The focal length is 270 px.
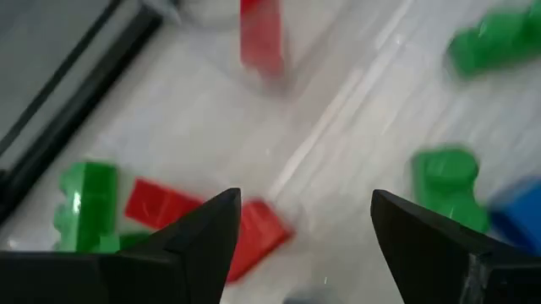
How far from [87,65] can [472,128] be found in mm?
341

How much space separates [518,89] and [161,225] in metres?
0.268

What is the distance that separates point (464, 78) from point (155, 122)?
0.254 metres

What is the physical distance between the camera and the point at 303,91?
225 millimetres

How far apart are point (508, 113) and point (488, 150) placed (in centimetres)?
3.2

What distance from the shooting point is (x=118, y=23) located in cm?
27.2

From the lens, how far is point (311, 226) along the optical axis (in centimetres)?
20.0

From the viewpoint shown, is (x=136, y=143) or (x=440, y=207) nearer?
(x=440, y=207)

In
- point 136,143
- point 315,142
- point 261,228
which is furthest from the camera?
point 136,143

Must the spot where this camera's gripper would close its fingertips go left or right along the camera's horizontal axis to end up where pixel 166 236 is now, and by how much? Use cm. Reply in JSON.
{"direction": "left", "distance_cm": 3.7}

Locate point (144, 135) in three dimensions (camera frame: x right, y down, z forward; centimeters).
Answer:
(-11.5, -1.7, 24.3)

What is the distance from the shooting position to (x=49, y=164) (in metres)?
0.266

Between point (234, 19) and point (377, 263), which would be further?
point (234, 19)

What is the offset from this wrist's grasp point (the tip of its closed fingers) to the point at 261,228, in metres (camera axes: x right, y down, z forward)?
(-0.017, 0.027, 0.063)

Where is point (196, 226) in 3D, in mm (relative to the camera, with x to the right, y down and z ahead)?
(-20, 19, 72)

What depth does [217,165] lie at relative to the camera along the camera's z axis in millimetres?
224

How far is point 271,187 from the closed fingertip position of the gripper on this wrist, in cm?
10.3

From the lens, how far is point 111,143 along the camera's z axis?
248 mm

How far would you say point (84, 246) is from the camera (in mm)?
214

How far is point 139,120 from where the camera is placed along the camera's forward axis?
0.248 metres

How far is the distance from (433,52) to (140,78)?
0.257 m

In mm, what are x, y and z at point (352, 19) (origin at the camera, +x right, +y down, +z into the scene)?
(68, -116, 233)

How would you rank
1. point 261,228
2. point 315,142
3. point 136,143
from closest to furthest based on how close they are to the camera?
1. point 261,228
2. point 315,142
3. point 136,143

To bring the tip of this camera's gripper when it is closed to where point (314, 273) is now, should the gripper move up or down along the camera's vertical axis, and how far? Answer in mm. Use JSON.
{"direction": "down", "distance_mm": 65}

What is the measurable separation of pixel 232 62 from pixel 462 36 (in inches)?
7.18

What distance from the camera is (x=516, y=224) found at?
16.9 cm

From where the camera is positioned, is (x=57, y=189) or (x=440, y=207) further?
(x=57, y=189)
